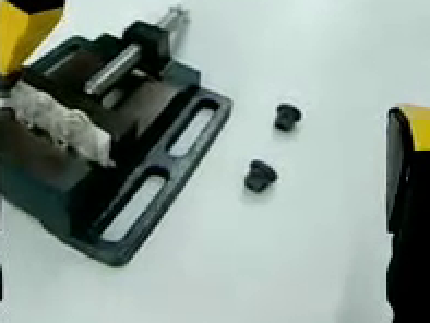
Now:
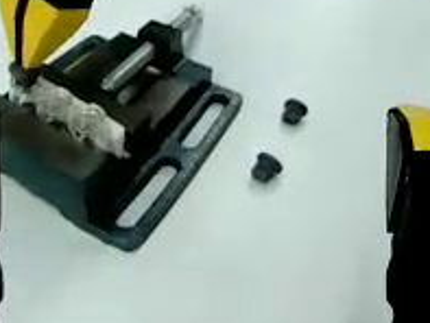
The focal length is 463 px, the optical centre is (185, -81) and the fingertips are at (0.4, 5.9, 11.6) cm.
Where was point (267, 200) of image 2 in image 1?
[260, 210]
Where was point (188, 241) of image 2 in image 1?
[179, 253]
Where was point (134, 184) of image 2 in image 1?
[120, 195]
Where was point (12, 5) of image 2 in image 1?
out of view
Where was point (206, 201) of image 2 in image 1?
[196, 212]
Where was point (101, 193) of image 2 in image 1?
[86, 204]
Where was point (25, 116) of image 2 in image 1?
[4, 123]
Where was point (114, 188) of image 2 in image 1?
[99, 200]
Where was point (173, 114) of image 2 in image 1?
[160, 120]
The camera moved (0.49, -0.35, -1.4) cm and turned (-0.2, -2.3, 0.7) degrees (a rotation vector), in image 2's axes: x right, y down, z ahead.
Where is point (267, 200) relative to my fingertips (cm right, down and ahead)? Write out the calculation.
Same point in image 1: (260, 210)
Lens distortion: large, but it has little effect on this depth
Without the rotation = (260, 210) rotated by (0.2, 2.3, -0.7) degrees = (283, 209)
Shift in x = 283 - 267 = 16 px
Pixels from centre = 283 - 185 = 98 px
Depth = (focal length · move right - pixels from centre · move ahead) / shift = (463 · 0.49 - 98 · (-1.4)) / 16 = (226.87 - (-137.2)) / 16 = 364.07 / 16 = 22.8 cm
Right of the camera ≈ 4.7 cm
Down from the camera ≈ 16.2 cm
From the fingertips = (right, down, depth) - fingertips = (4.7, 16.2, 22.8) - (0.4, 5.9, 11.6) = (4.3, 10.3, 11.2) cm
If I closed now, would that point be between the fingertips? no
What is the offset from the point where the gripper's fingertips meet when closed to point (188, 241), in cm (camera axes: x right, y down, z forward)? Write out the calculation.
Same point in image 1: (179, 253)
Lens distortion: too large to triangulate
Estimated depth ≈ 20.3 cm
Right of the camera ≈ 0.2 cm
Down from the camera ≈ 17.2 cm
From the fingertips = (right, down, depth) - fingertips = (0.2, 17.2, 20.3) - (0.4, 5.9, 11.6) = (-0.2, 11.3, 8.7) cm
If I closed now, would that point be between the fingertips? no
